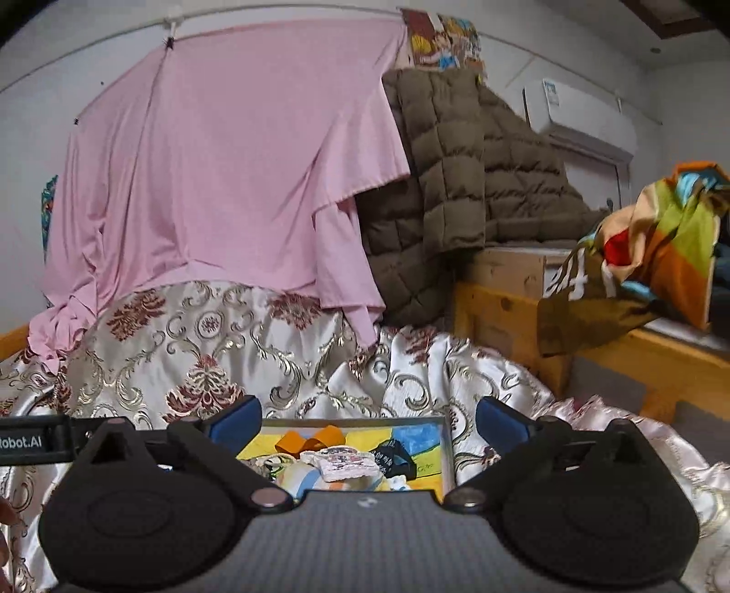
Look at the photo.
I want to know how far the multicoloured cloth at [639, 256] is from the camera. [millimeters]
303 millimeters
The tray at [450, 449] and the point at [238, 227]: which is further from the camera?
The point at [238, 227]
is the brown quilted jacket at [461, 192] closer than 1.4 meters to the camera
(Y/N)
Y
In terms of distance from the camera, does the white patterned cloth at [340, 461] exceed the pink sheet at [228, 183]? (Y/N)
N
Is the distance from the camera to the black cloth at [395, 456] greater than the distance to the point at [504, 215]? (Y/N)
N
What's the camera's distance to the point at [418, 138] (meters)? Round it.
0.66 meters
